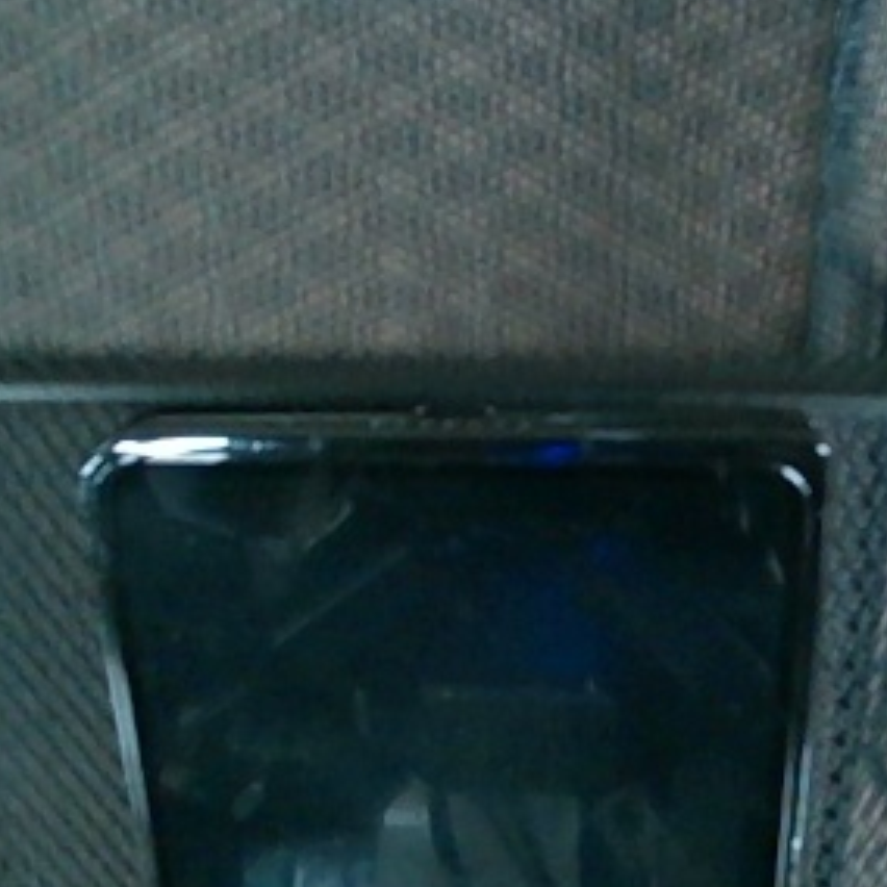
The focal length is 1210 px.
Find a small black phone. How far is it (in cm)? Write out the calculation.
Pixel: (457, 673)
Opposite edges: (153, 856), (787, 852)
Span in the image = √((787 − 153)² + (856 − 852)²) = 634 px
Physical span ≈ 7.3 cm
Depth = focal length × physical span / span in the image = 1210 × 7.3 / 634 = 13.9 cm
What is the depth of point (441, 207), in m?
0.263
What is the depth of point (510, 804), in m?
0.137
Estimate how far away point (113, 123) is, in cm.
25.3
